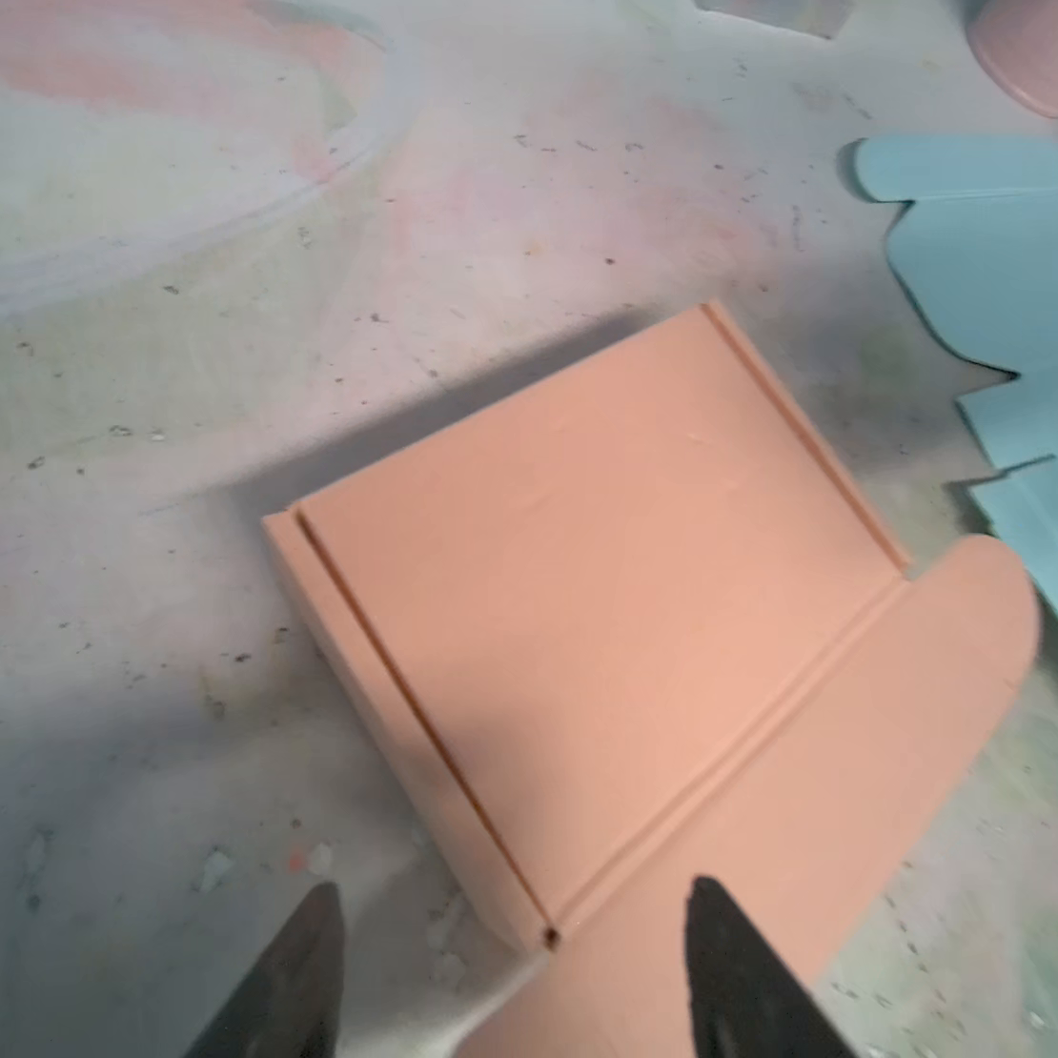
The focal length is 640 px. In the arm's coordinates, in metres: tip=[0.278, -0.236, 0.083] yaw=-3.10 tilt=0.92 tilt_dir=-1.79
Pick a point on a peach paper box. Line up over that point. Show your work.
Peach paper box: pixel (608, 587)
Going straight down, the gripper lands at: (404, 885)
Offset right in the picture ~ 0.040 m
Offset up in the picture ~ 0.062 m
Picture right, in the arm's axes = (cos(yaw), sin(yaw)) = (cos(-3.10), sin(-3.10)) = (-0.999, -0.042)
Picture up, in the arm's axes = (-sin(yaw), cos(yaw)) = (0.042, -0.999)
Move = offset right * picture right + offset up * picture up = 0.040 * (-0.999, -0.042) + 0.062 * (0.042, -0.999) = (-0.037, -0.064) m
New position = tip + move = (0.278, -0.236) + (-0.037, -0.064) = (0.241, -0.300) m
Distance to move = sqrt((-0.037)**2 + (-0.064)**2) = 0.074 m
Lined up already (within 0.02 m)? 0.074 >= 0.02, so no
